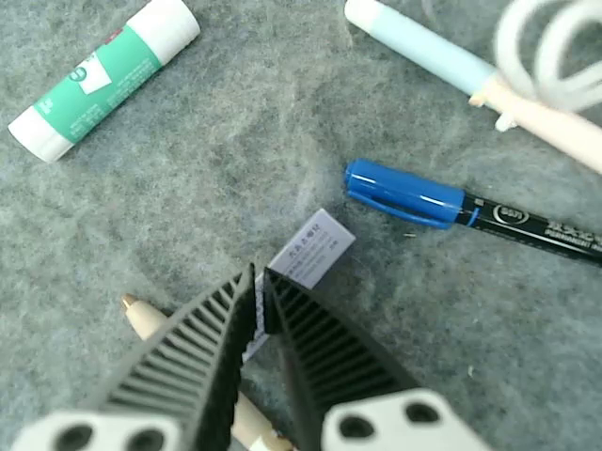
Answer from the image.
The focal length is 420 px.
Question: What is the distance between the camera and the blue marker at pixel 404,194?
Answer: 6.1in

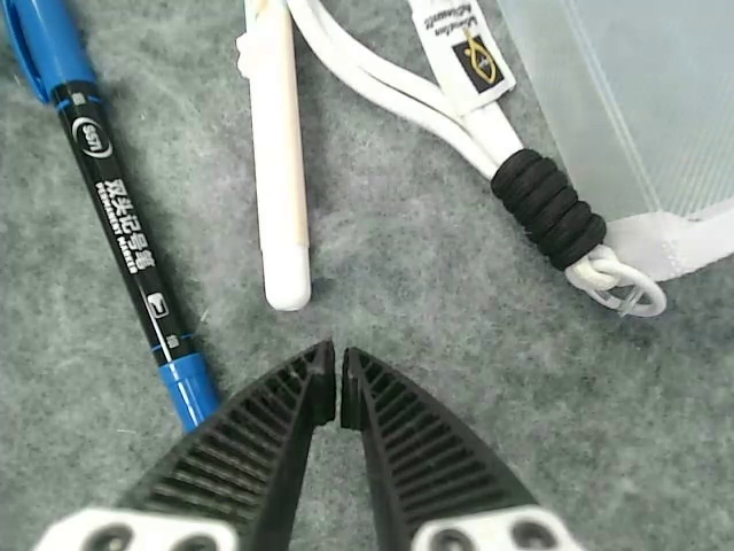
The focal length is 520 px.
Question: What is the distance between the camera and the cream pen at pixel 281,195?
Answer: 5.7in

